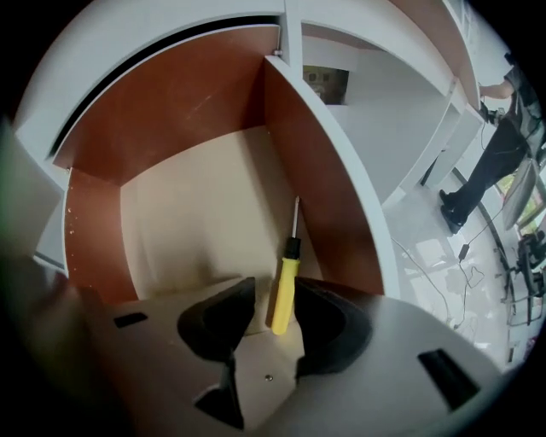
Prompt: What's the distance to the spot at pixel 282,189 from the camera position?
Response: 14.9 cm

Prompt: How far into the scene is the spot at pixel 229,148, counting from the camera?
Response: 15.2 cm

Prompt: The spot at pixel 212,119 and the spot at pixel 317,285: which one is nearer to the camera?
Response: the spot at pixel 317,285

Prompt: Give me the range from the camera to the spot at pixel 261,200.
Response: 14.5 cm

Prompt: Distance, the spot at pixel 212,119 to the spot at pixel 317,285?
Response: 20.7 cm

